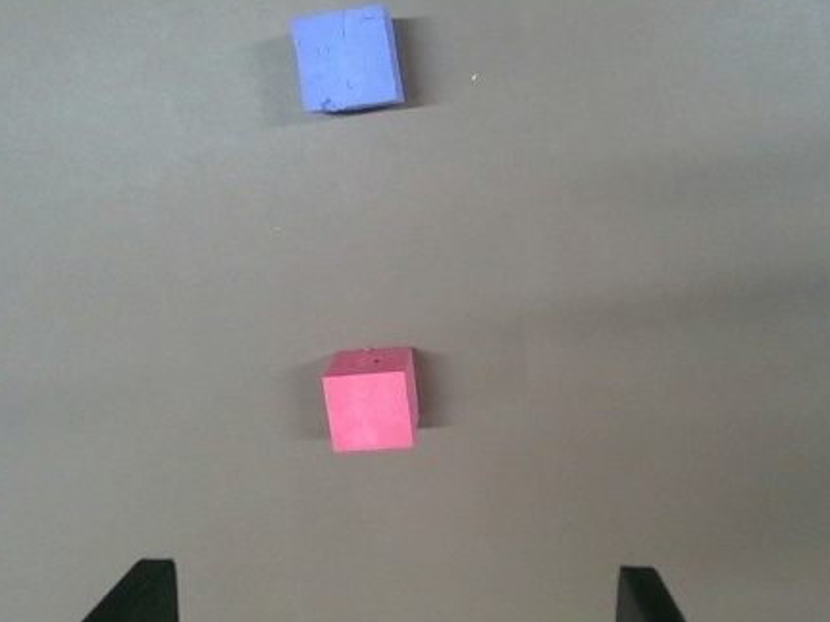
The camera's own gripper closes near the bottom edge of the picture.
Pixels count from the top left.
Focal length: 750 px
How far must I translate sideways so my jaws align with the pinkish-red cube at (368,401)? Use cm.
4.6cm to the left
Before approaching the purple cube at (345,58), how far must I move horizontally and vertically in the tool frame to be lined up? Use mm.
54mm to the left and 205mm up
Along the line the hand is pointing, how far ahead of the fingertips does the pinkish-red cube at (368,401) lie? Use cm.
approx. 37.5cm
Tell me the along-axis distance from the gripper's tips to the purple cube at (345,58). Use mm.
approx. 333mm
